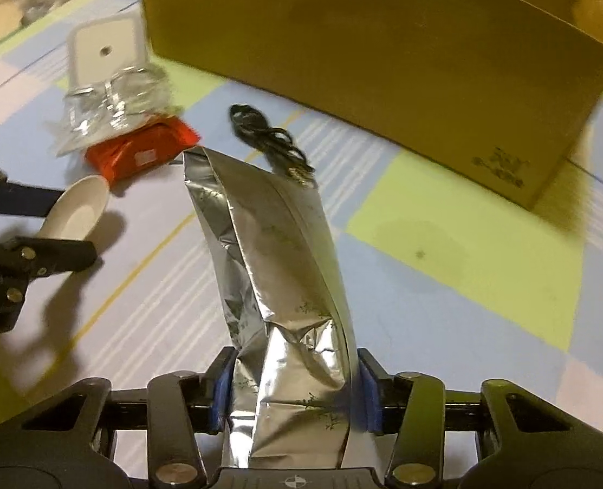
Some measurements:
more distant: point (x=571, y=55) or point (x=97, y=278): point (x=97, y=278)
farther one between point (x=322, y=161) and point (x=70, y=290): point (x=322, y=161)
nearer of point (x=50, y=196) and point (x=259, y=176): point (x=259, y=176)
